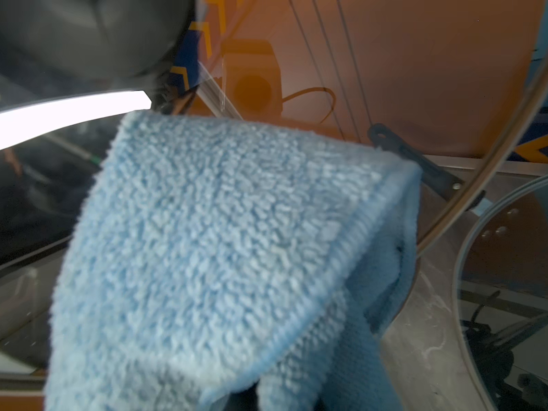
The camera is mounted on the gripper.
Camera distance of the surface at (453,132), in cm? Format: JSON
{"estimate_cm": 38.2}

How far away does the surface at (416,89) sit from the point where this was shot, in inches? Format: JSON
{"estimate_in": 14.0}

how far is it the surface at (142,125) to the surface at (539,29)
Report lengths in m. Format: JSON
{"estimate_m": 0.394}

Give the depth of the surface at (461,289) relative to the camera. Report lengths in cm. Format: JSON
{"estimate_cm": 24.1}

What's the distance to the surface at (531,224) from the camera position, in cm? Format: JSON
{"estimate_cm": 25.3}

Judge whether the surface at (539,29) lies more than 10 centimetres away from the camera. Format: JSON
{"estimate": true}

